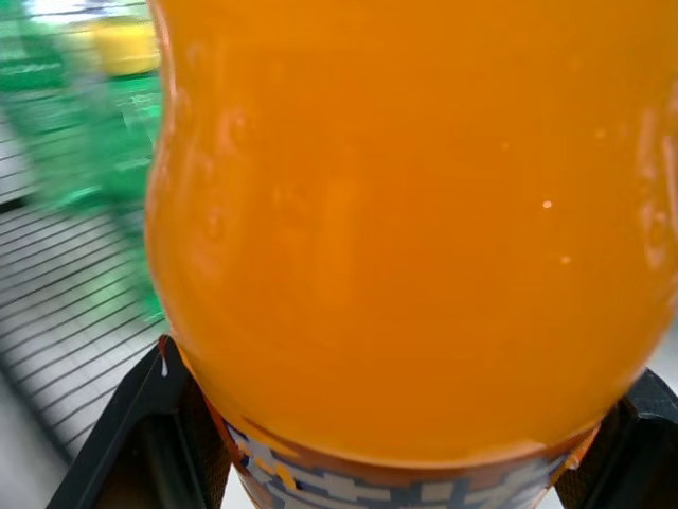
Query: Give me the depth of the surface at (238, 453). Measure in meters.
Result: Roughly 0.065 m.
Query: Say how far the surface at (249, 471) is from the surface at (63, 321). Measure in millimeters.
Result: Roughly 239 mm.
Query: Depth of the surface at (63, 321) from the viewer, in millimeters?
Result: Roughly 250 mm.
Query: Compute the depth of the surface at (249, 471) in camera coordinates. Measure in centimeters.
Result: Roughly 6.6 cm.
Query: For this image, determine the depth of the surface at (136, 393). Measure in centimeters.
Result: Roughly 6.4 cm.
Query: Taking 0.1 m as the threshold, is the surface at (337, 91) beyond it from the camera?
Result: Nope.
